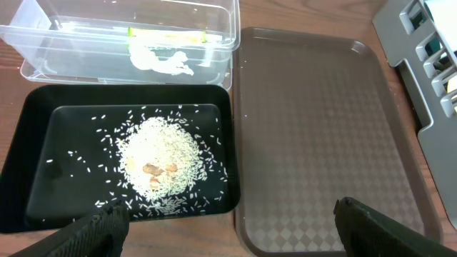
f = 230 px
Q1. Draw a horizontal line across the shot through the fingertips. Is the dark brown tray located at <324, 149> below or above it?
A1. above

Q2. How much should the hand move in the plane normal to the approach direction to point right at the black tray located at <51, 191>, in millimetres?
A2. left by 225 mm, down by 127 mm

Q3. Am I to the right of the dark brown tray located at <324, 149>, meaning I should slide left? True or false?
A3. false

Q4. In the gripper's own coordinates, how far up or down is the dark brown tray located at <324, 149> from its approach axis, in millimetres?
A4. down by 123 mm

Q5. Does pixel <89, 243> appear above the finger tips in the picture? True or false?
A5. false

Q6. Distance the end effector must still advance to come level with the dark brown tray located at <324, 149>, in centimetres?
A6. 25.2 cm

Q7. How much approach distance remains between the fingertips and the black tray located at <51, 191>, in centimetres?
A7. 15.4 cm

